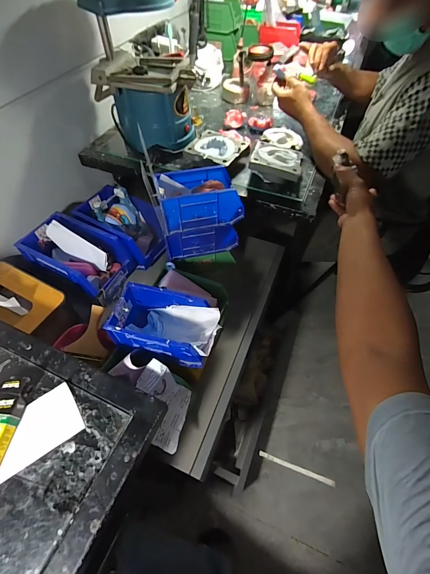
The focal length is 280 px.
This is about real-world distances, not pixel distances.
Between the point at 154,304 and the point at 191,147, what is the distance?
40.7 cm

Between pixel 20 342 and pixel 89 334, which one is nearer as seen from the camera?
pixel 20 342

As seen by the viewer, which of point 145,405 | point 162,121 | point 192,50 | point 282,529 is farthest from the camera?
point 192,50

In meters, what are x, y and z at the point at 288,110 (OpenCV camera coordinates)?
(0.193, -0.460, 0.736)

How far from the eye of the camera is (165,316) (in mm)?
554

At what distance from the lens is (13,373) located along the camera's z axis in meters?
0.43

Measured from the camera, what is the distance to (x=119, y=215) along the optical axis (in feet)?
2.37

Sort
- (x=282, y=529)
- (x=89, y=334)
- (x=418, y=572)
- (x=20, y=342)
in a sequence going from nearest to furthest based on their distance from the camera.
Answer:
1. (x=418, y=572)
2. (x=20, y=342)
3. (x=89, y=334)
4. (x=282, y=529)

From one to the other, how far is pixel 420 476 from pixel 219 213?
492 millimetres

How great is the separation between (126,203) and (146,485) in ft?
2.73

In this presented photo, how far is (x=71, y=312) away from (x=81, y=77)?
593 mm

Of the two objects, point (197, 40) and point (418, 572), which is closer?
point (418, 572)

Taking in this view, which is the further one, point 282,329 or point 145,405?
point 282,329

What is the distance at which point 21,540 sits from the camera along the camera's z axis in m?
0.32

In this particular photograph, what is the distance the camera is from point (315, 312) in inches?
47.77

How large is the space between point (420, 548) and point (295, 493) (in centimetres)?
87.9

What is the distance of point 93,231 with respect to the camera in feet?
2.22

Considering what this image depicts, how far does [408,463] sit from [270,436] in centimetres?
86.5

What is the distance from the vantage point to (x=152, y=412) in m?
0.40

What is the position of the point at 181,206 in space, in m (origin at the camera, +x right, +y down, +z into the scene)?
(-0.064, -0.156, 0.546)

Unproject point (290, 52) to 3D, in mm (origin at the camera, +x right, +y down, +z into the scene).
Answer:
(292, -903, 1084)

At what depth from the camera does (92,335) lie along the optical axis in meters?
0.60

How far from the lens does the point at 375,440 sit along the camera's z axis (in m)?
0.29
